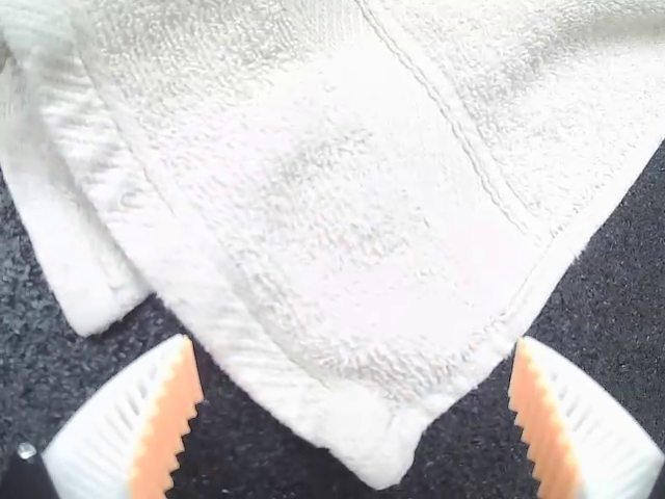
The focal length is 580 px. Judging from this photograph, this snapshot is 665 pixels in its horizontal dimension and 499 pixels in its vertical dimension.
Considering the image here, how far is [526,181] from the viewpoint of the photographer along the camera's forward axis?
15.7 cm

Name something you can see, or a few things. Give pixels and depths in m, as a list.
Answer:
- towel (353, 229): 0.133 m

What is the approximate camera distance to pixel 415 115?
143 millimetres

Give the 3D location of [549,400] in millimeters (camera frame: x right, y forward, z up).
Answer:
(33, 94, -25)

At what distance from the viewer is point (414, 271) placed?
0.456ft

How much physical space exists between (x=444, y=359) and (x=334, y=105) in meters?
0.066

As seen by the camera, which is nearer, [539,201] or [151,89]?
[151,89]

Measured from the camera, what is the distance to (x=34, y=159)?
108mm

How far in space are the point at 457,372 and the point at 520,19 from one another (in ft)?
0.350

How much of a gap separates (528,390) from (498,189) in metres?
0.065

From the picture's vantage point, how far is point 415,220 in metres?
0.141

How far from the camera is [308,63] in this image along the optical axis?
13.3 cm

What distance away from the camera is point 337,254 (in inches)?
5.14

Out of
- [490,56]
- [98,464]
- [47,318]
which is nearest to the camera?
[98,464]

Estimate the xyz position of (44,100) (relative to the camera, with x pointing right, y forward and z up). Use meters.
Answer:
(-0.071, 0.104, 0.036)

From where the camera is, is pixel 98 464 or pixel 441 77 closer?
pixel 98 464

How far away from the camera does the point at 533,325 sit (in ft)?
0.494

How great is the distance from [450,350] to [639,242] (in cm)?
8.3
